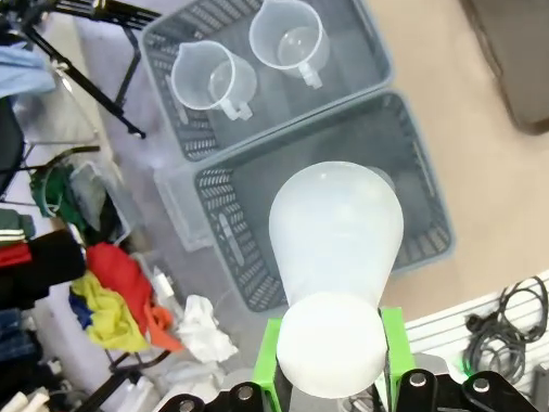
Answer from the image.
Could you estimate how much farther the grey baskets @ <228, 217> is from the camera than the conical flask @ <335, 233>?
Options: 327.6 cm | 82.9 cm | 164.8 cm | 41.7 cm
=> 41.7 cm
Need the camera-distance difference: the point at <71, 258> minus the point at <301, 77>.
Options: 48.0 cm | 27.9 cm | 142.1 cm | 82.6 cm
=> 82.6 cm
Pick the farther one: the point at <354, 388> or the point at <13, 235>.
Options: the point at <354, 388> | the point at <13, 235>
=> the point at <13, 235>
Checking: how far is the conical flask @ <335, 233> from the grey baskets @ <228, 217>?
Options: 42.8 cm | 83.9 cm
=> 42.8 cm
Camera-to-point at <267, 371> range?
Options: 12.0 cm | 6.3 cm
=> 12.0 cm
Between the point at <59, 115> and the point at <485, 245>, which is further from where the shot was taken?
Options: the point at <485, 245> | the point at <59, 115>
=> the point at <59, 115>
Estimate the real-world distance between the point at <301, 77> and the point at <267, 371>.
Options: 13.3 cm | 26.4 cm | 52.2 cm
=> 52.2 cm
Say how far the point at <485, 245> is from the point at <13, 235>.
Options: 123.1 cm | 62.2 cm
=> 123.1 cm
